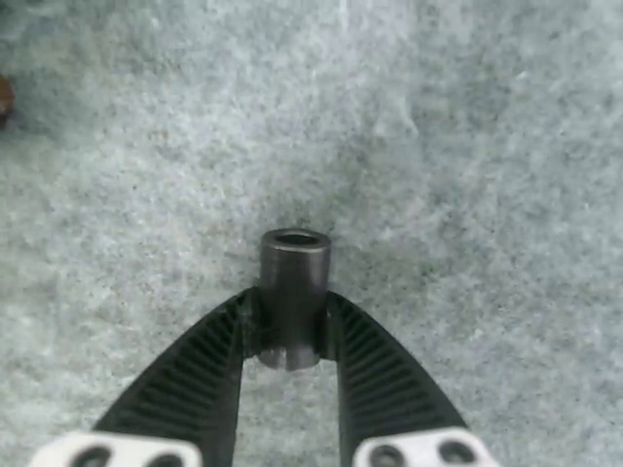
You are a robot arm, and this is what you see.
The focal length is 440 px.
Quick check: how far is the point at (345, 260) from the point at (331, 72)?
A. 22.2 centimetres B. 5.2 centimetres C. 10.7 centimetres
B

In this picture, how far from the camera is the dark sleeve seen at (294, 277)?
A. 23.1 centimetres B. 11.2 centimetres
B

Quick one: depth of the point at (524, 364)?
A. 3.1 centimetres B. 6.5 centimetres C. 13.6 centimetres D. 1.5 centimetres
C

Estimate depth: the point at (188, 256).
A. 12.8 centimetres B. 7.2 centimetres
A

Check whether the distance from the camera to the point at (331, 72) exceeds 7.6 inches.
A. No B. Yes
A

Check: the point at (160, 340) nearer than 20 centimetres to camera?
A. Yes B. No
A

